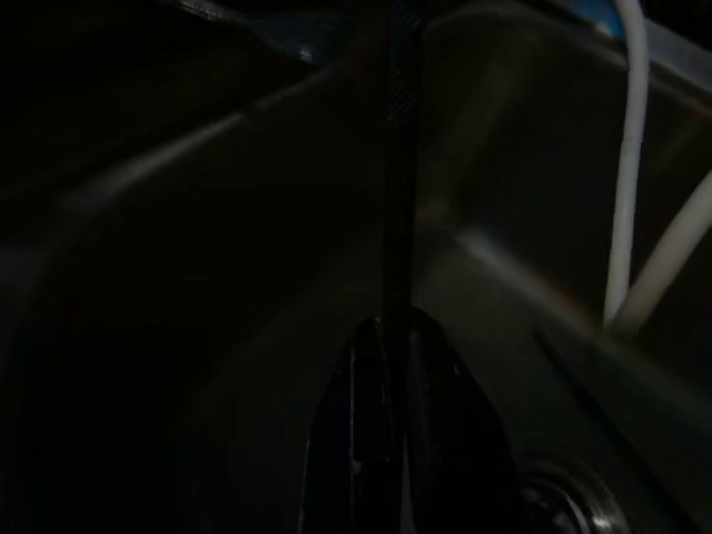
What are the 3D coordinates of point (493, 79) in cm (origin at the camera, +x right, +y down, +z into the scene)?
(8.9, -11.4, 28.9)

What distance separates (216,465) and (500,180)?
27.4cm

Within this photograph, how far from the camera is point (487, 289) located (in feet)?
1.255

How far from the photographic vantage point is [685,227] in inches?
6.30

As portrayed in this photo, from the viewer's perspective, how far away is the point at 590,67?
0.279 metres

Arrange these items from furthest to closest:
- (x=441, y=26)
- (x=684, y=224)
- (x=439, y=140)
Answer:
(x=439, y=140) > (x=441, y=26) > (x=684, y=224)

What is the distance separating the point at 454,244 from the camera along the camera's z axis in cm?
38.6

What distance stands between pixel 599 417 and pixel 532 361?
6.5 cm

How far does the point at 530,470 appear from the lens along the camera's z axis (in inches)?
12.44

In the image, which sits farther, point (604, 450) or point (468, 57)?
point (604, 450)

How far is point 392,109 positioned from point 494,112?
0.250 meters

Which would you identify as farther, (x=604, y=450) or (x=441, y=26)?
(x=604, y=450)

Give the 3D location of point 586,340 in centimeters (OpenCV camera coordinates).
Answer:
(19.2, 7.0, 37.2)

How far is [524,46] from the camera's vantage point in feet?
0.921

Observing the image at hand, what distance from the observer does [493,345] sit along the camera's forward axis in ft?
1.197

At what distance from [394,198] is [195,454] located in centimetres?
23.1

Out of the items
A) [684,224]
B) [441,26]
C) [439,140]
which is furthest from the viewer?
[439,140]

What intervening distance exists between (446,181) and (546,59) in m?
0.107

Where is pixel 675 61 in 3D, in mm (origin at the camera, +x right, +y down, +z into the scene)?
(192, -117, 269)

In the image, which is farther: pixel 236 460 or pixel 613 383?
pixel 613 383

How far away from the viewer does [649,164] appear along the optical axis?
28.3 cm

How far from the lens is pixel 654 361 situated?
359 mm

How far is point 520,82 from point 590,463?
27.6cm
